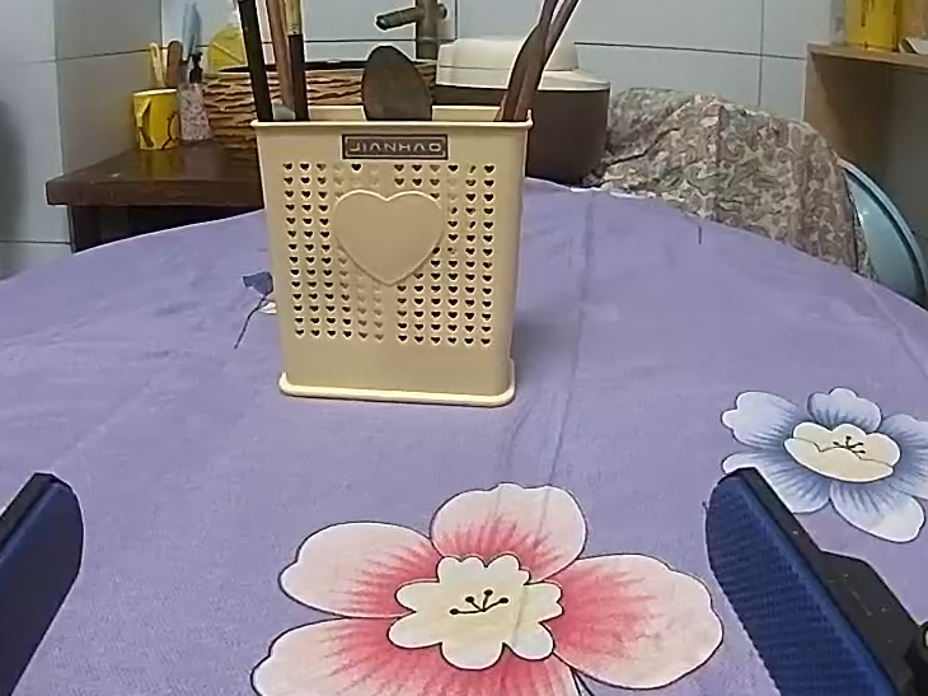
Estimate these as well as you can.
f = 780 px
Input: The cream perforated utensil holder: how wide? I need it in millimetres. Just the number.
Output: 130
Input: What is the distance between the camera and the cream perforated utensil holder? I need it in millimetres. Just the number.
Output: 397
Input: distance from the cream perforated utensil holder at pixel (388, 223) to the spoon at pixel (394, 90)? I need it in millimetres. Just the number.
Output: 74
